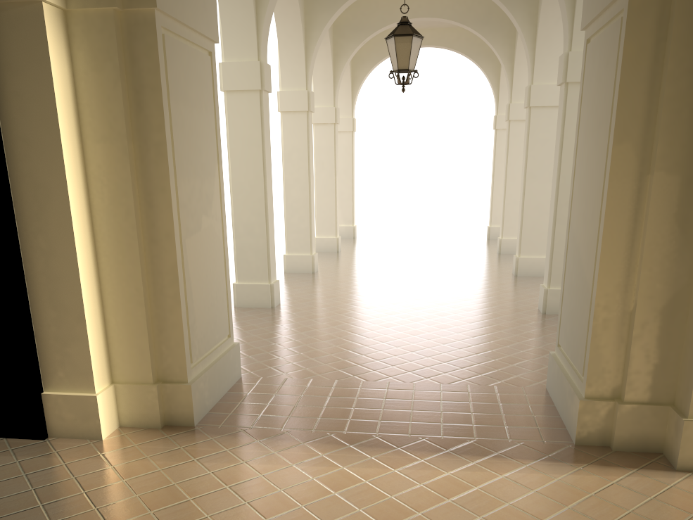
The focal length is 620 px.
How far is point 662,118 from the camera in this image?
4.77 m

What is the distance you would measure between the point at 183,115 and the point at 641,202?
3.96m

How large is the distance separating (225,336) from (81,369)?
5.67ft

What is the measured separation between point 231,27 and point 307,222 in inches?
201

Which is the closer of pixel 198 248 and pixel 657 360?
pixel 657 360

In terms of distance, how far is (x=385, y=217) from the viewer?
3159 centimetres

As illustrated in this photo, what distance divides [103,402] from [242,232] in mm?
5658

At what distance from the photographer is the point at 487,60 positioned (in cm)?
2089

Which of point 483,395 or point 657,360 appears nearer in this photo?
point 657,360

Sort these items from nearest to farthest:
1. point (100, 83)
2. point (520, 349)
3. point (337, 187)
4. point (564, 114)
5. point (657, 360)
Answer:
point (657, 360), point (100, 83), point (520, 349), point (564, 114), point (337, 187)

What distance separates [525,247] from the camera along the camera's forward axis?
13953 mm

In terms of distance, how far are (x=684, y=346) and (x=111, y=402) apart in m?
5.02

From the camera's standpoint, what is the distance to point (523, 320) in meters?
9.84

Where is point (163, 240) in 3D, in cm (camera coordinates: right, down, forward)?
(-161, -17, 555)

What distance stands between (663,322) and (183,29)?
4819mm

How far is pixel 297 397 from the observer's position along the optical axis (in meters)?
6.46

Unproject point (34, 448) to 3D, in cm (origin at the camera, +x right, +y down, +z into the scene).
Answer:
(-276, 165, 527)

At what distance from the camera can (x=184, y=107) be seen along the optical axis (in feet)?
19.1

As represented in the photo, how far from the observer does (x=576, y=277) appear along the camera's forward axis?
583 centimetres

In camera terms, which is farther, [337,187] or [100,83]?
[337,187]

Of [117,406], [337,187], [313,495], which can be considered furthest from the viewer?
[337,187]

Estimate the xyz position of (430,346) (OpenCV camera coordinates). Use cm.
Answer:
(116, 118, 839)

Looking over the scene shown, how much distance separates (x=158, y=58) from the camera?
5335mm
